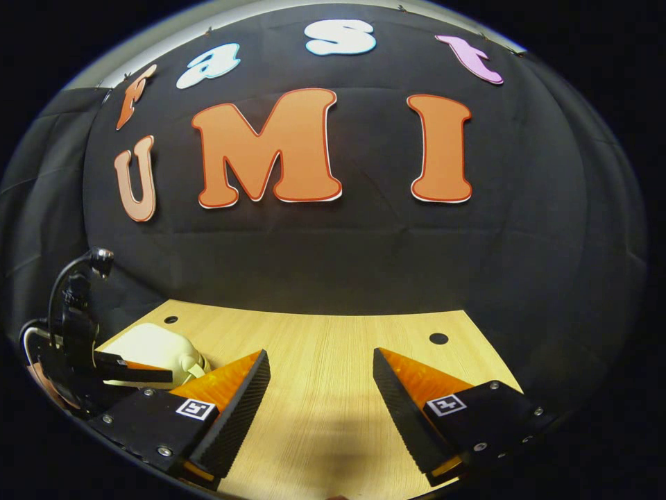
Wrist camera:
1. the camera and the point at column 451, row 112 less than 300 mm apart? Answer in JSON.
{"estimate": false}
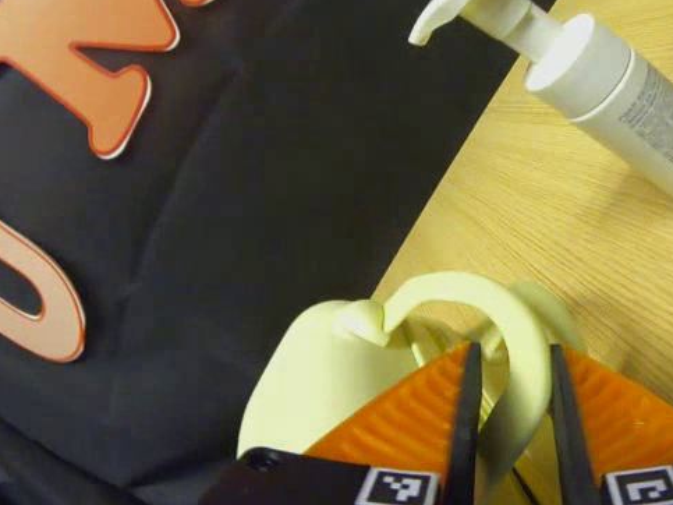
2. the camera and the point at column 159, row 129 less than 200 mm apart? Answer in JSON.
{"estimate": false}
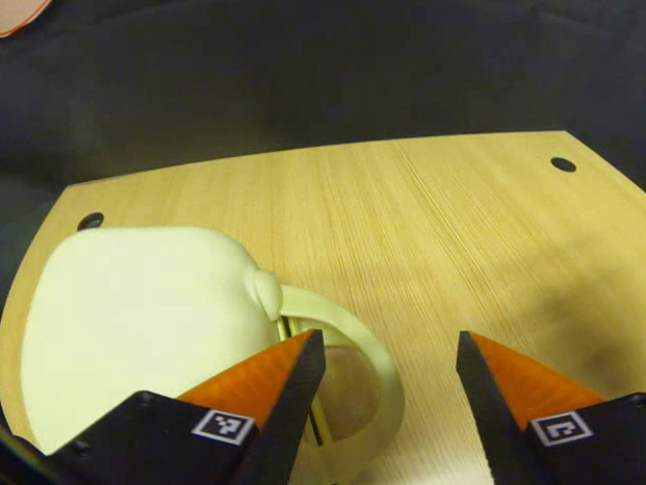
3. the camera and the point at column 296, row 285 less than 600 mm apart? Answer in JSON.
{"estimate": true}
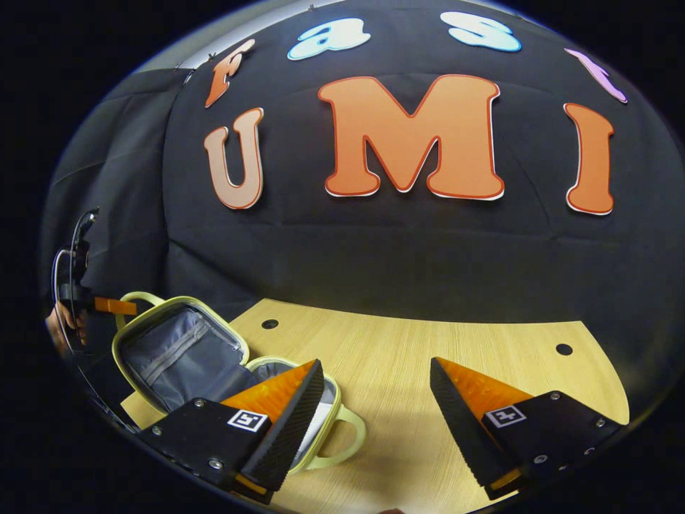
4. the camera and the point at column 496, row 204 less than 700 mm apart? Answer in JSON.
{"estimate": true}
